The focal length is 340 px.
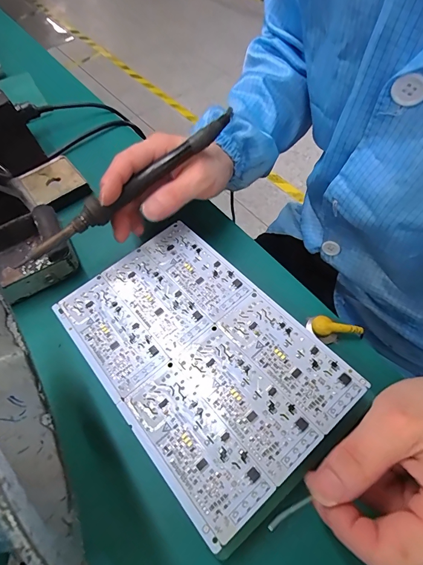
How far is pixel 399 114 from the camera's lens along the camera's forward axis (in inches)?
8.63

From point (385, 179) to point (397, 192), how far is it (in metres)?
0.015

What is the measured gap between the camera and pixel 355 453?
0.173m

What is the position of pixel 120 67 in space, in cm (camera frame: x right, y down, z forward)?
(-55.9, -132.1, 206.3)

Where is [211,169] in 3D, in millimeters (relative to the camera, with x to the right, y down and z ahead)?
(0, -96, 287)

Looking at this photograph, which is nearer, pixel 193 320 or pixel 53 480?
pixel 53 480

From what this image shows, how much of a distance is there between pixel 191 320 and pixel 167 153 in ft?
0.453

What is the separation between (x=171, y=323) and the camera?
0.857 feet

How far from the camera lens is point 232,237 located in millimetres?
340

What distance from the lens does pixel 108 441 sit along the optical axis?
0.789 feet

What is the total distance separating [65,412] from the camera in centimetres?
25.4

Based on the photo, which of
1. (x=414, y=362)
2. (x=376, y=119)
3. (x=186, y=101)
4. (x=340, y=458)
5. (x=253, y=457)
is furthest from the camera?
(x=186, y=101)

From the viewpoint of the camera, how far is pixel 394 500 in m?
0.183

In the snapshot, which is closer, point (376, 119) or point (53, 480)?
point (53, 480)

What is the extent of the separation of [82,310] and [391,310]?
0.336m

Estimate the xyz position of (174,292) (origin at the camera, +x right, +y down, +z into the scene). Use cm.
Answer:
(-3.0, 0.8, 27.6)

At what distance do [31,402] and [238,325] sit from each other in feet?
0.498

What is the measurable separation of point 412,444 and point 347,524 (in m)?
0.051

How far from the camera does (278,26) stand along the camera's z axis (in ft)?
1.199

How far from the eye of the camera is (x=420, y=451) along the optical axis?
16.1cm

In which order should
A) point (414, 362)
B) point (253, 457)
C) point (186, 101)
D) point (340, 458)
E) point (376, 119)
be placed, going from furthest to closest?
point (186, 101) → point (414, 362) → point (376, 119) → point (253, 457) → point (340, 458)

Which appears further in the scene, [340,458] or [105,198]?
[105,198]

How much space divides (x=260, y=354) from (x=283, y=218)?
0.343 metres
